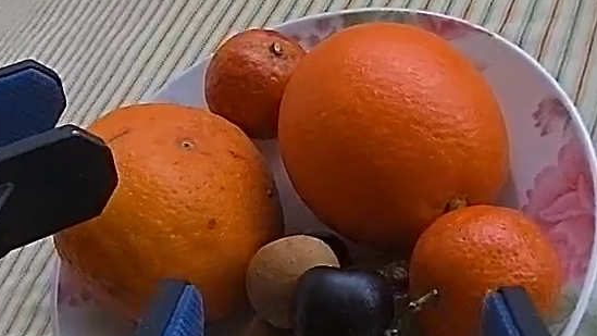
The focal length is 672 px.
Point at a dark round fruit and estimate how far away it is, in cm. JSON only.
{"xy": [341, 312], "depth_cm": 14.6}
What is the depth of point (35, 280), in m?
0.253
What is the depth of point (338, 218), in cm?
18.2
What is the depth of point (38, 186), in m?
0.110
